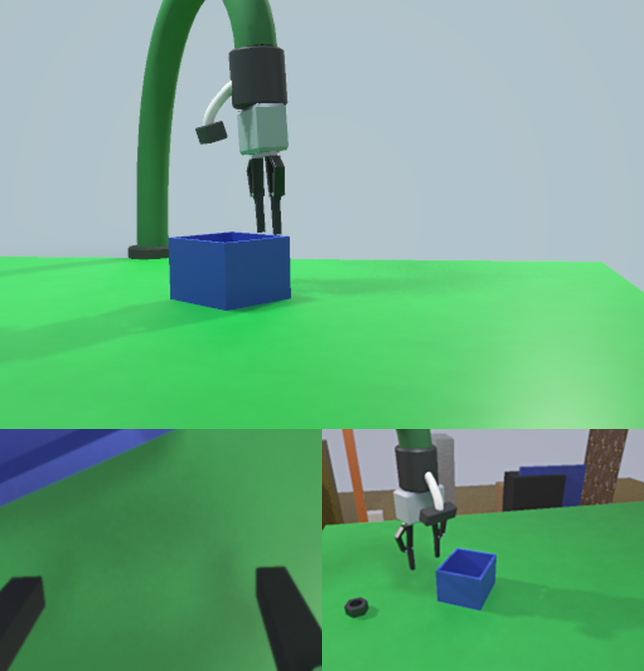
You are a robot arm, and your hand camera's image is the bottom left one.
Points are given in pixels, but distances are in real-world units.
**How far are the spot at (231, 628) and the spot at (63, 499) from each other?**
9.8 cm

**Where along the depth axis is the spot at (0, 519), counting from the camera?**
21.4 cm

**Depth reading at the spot at (63, 499)?**
20.8 cm

**Is distance camera to the spot at (236, 629) smaller than 40 cm?**
Yes

**At what distance from the camera does the spot at (231, 628) appear?**
22.8 cm

**Tell me the distance from the viewpoint to the spot at (71, 568).**
22.1 cm

**Is it more than 30 cm from the camera to the spot at (0, 440)?**
No

**how far apart the spot at (0, 519) and the spot at (0, 440)**
3.6 cm

